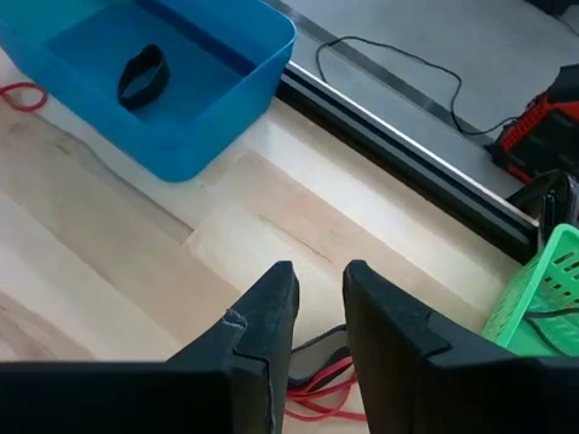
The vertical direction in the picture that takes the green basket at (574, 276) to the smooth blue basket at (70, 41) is up.
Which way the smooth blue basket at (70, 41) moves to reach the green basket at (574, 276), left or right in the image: right.
